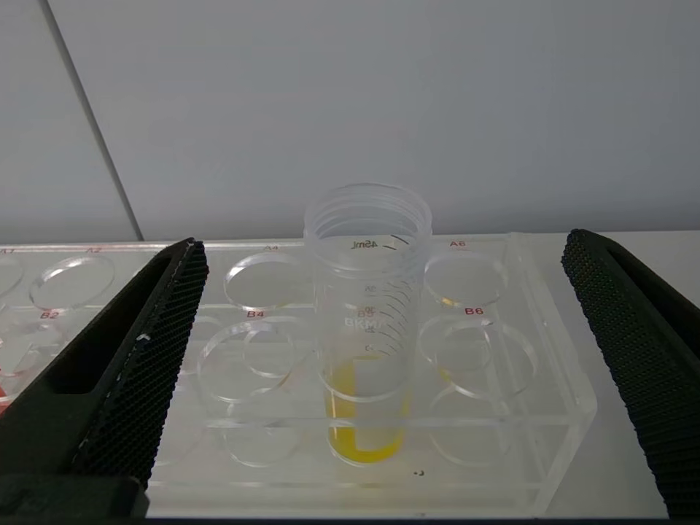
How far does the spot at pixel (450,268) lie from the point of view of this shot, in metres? 0.184 metres
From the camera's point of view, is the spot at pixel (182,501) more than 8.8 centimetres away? Yes
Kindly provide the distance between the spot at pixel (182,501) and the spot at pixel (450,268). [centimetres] 13.8 centimetres
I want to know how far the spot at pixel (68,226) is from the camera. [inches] 12.7 inches
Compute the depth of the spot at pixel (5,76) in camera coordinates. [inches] 10.2 inches
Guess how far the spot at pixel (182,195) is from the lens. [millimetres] 308 millimetres
